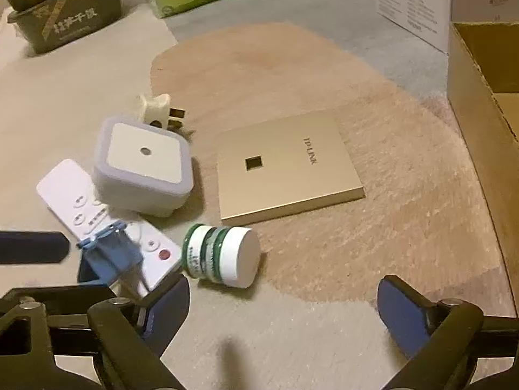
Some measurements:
> Sweeping a vertical line from the image's left edge toward its right, would it reach the clip before the jar?
Yes
> If you extend the line from the jar through the clip beyond the clip, does it keep heading right or left horizontally?
Left
